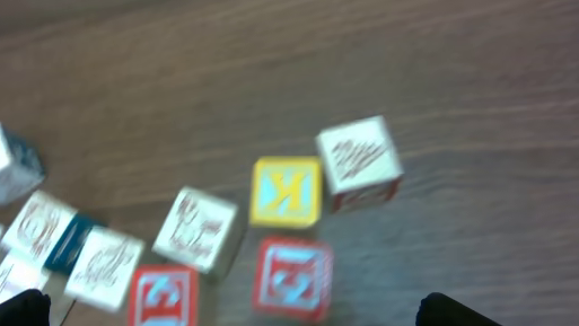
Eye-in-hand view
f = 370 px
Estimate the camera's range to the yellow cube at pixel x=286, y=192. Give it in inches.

6.4 in

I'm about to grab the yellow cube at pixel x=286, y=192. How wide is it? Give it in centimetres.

3.0 cm

